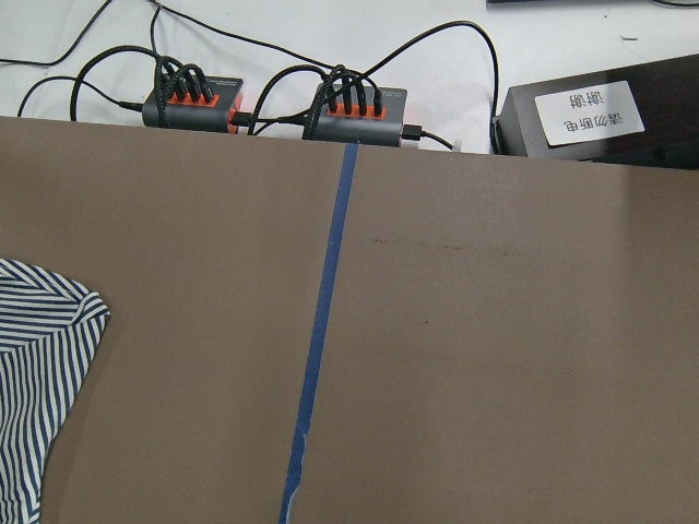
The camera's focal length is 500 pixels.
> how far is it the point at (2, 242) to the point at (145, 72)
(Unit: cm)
It's about 26.0 centimeters.
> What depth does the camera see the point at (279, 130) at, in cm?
The point at (279, 130) sits about 52.8 centimeters away.
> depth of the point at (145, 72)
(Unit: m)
It's 0.575 meters away.
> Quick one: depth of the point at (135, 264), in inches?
Close to 15.7 inches.
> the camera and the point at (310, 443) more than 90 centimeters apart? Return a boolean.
False
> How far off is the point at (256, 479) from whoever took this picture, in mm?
Depth: 345 millimeters.
